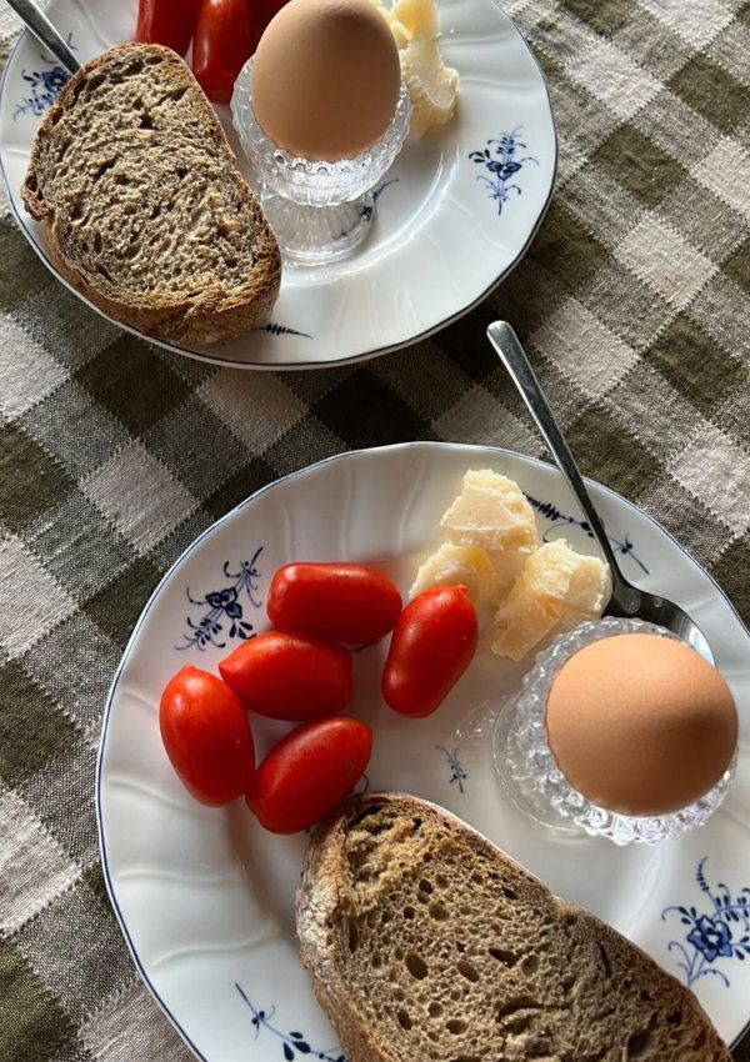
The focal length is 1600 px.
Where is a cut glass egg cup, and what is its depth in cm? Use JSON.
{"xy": [544, 770], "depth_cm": 46.5}
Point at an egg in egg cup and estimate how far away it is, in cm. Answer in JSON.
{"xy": [619, 735], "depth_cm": 43.0}
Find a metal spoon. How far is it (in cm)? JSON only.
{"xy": [575, 481], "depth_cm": 48.9}
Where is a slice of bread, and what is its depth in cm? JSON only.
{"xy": [150, 201], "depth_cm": 49.7}
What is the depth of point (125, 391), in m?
0.515
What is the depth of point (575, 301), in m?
0.537
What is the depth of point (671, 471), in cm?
52.4
